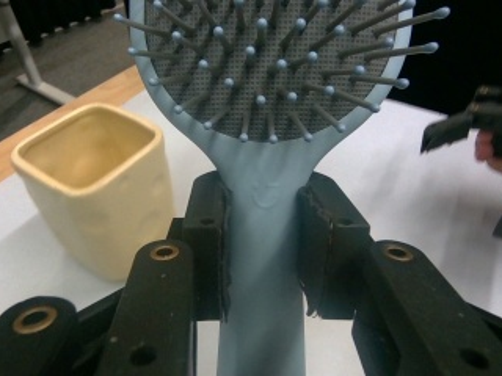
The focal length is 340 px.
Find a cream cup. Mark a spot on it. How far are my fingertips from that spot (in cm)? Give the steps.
Where the fingertips would meet: at (258, 210), depth: about 11.4 cm
Cream cup: at (96, 184), depth: about 20.5 cm
Forward = object depth - fingertip depth = 20.5 - 11.4 = 9.1 cm
Right of the fingertips: about -8.9 cm
Down from the fingertips: about -1.0 cm
Distance = sqrt(forward^2 + right^2 + down^2) = sqrt(9.1^2 + (-8.9)^2 + (-1.0)^2) = 12.8 cm
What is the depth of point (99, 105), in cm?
26.0
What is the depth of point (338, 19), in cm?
7.8
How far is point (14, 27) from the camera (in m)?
1.428
